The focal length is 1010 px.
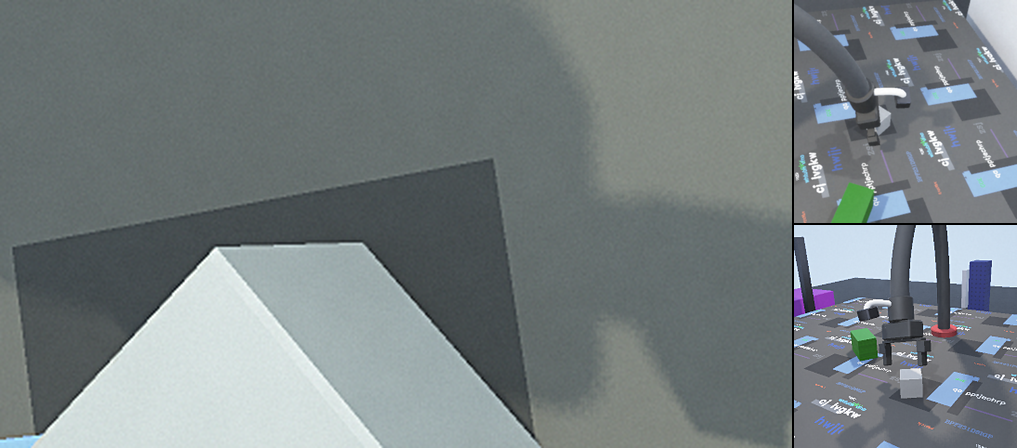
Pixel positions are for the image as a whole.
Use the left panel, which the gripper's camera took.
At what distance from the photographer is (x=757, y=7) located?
0.153 m

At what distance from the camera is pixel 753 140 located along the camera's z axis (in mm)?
153

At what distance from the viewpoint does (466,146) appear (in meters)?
0.172

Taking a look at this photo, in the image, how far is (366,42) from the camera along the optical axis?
0.590ft

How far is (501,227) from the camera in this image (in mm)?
170
